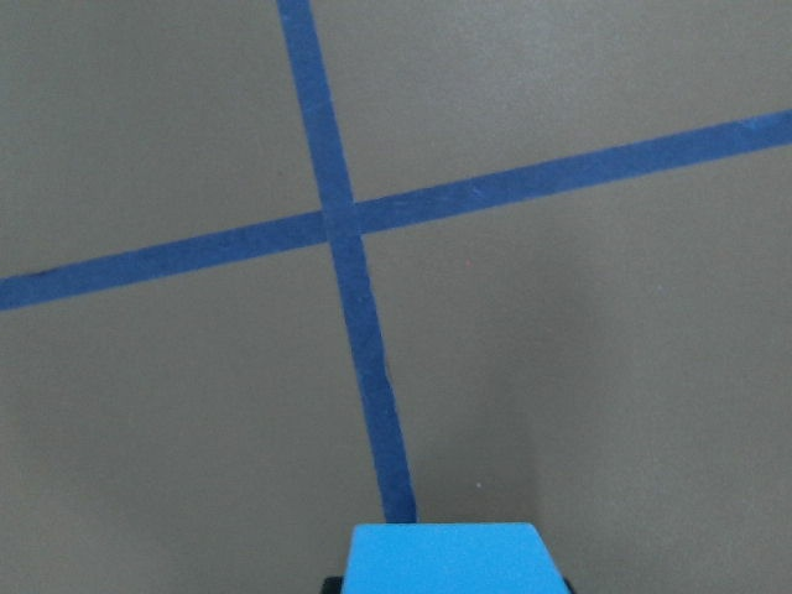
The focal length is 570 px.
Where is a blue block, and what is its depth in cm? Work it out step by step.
Pixel: (394, 557)
Edge pixels: (349, 558), (551, 558)
Size in the image = 551 − 349 = 202 px
Physical size ≈ 4.6 cm
Depth = focal length × physical size ÷ size in the image = 570 × 4.6 ÷ 202 = 13.0 cm
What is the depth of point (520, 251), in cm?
17.0
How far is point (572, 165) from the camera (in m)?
0.169
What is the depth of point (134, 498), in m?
0.174
